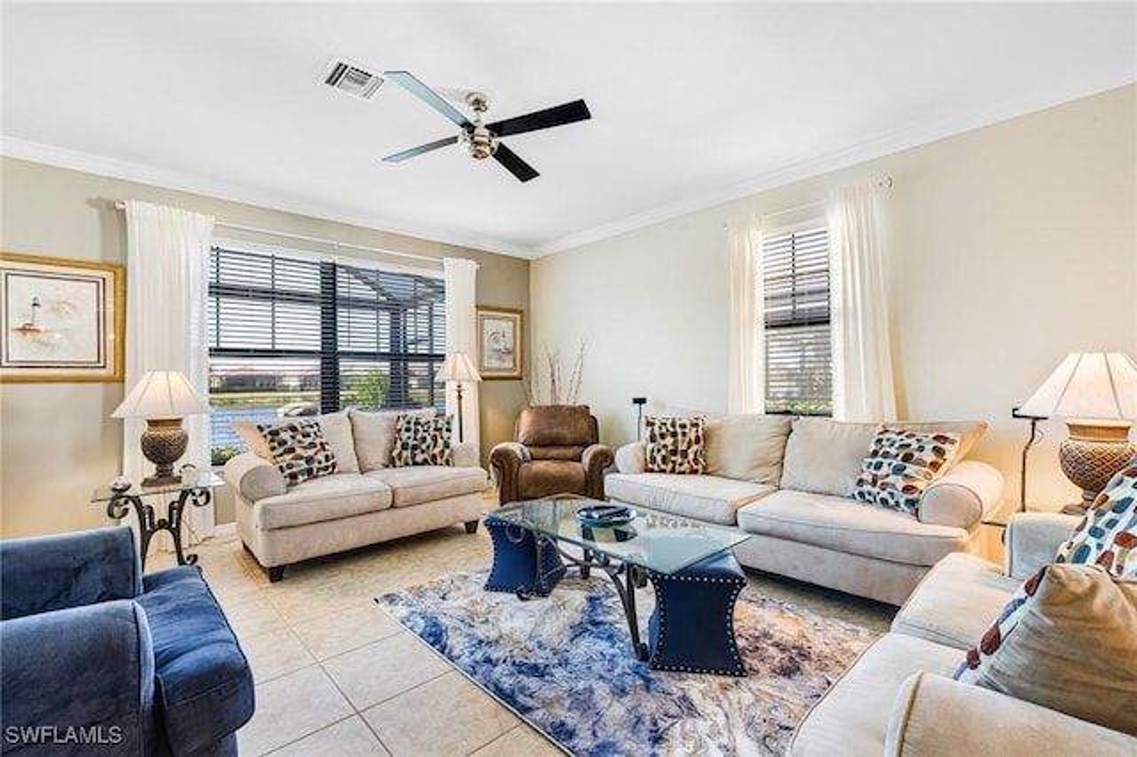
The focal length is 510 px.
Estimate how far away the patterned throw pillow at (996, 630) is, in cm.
94.6
